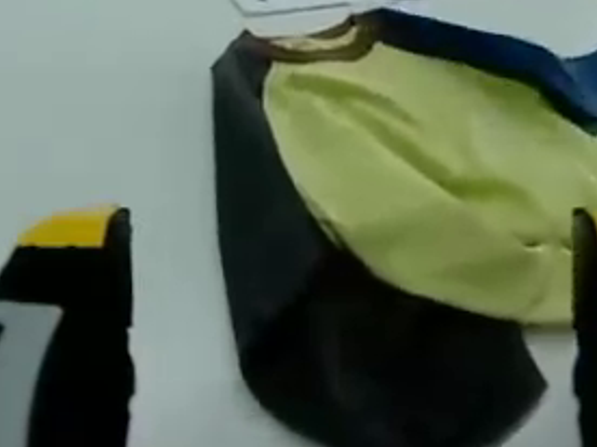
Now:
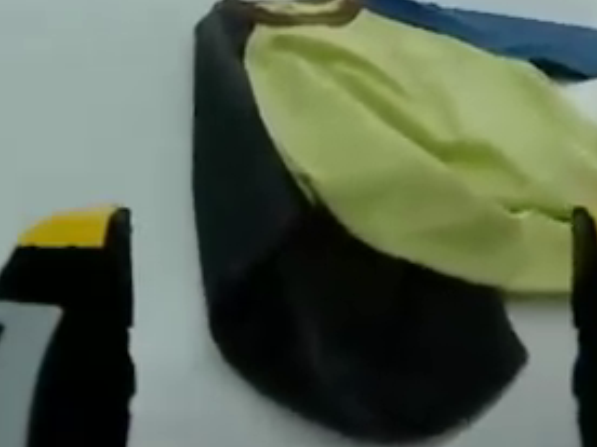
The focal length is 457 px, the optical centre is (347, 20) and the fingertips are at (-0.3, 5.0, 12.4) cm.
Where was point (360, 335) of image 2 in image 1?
[384, 372]
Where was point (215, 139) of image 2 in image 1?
[236, 180]
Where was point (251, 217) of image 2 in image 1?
[276, 259]
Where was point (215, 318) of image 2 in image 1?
[246, 362]
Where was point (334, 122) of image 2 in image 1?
[352, 161]
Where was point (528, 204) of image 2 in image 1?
[544, 236]
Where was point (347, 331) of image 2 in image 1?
[371, 368]
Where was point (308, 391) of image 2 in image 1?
[335, 427]
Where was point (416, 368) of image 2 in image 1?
[438, 400]
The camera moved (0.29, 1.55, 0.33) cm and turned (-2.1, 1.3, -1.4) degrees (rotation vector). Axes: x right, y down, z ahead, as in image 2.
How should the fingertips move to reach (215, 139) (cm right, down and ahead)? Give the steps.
Match in image 1: (236, 180)
Lens distortion: too large to triangulate
Depth ≈ 24.5 cm
Right of the camera ≈ -7.5 cm
Down from the camera ≈ 6.8 cm
Offset = (right, down, depth) − fingertips = (-7.5, 6.8, 24.5) − (-0.3, 5.0, 12.4) = (-7.2, 1.8, 12.1) cm
Between the fingers? no
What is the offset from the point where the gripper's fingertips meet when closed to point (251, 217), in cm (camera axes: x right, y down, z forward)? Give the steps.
Match in image 1: (276, 259)
Lens distortion: too large to triangulate
Depth ≈ 19.8 cm
Right of the camera ≈ -4.5 cm
Down from the camera ≈ 9.3 cm
Offset = (right, down, depth) − fingertips = (-4.5, 9.3, 19.8) − (-0.3, 5.0, 12.4) = (-4.2, 4.3, 7.4) cm
Between the fingers? no
